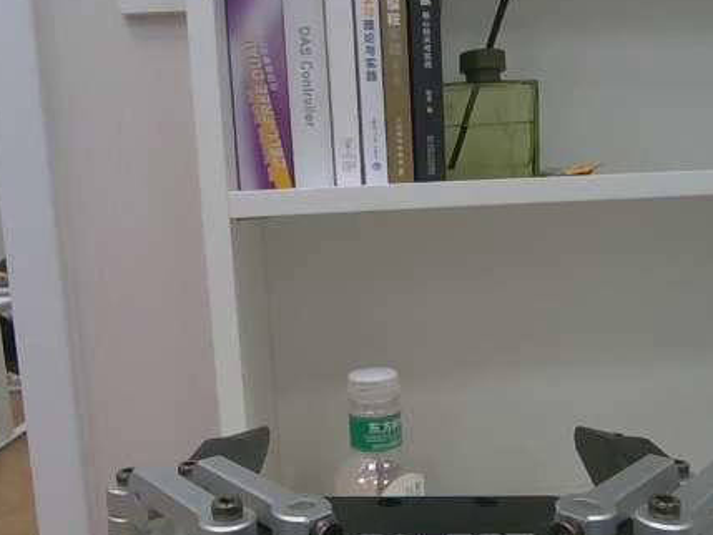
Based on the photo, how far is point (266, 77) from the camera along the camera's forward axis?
50.9cm

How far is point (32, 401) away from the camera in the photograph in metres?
0.70

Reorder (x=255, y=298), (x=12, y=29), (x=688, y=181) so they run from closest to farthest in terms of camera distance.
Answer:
1. (x=688, y=181)
2. (x=255, y=298)
3. (x=12, y=29)

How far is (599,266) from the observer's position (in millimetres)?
722

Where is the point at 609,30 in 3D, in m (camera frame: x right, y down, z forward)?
(0.273, -0.256, 0.701)

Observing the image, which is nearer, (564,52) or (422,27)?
(422,27)

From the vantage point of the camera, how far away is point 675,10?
70.2cm

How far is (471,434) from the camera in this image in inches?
28.76

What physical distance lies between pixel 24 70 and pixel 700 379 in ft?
2.65

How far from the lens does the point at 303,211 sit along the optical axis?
0.47 metres

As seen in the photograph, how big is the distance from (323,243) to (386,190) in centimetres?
23.3

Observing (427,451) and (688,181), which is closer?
(688,181)

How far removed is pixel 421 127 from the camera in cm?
51.2

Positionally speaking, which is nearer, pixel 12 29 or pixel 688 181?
pixel 688 181

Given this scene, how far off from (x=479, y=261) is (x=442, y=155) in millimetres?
222

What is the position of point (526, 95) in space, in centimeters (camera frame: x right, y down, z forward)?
(15.0, -15.1, 57.5)

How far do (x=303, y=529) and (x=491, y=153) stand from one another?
1.618 ft

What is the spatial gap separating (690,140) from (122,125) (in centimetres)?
61.5

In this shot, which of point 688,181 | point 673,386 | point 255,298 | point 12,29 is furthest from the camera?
point 673,386

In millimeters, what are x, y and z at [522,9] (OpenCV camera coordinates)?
(177, -275, 696)

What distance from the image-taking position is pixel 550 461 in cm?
73.7

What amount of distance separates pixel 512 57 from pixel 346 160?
0.29 metres

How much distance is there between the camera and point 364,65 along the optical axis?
0.51 meters
